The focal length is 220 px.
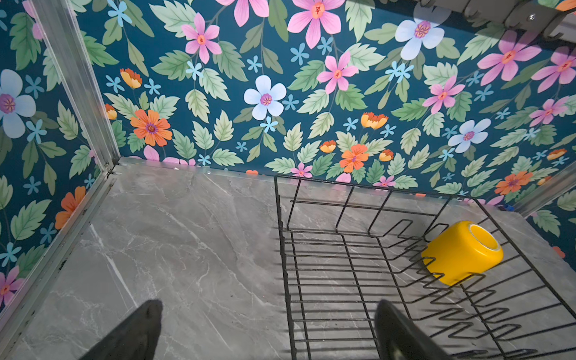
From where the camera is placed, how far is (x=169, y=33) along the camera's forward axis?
37.8 centimetres

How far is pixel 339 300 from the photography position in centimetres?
39.6

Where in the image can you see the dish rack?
(283,247)

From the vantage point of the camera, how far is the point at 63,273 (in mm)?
313

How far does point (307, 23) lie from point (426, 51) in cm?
23.3

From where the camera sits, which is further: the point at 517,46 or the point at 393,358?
the point at 517,46

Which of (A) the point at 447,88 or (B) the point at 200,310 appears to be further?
(A) the point at 447,88

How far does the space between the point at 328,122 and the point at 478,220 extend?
504 mm

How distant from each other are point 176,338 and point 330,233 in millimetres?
336

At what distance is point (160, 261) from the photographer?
1.193 ft

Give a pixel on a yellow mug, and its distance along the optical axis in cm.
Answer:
(463,253), 41.3 cm

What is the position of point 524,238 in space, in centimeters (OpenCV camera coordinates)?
(63.2, 14.8, 65.8)

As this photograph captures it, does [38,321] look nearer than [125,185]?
Yes

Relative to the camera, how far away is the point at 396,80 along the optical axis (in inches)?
18.88

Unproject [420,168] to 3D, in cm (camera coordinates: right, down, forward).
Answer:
(35.5, -3.0, 64.1)

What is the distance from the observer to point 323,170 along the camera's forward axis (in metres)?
0.615

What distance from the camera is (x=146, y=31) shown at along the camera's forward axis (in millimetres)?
372

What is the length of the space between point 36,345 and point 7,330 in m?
0.066

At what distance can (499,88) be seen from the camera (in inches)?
20.20
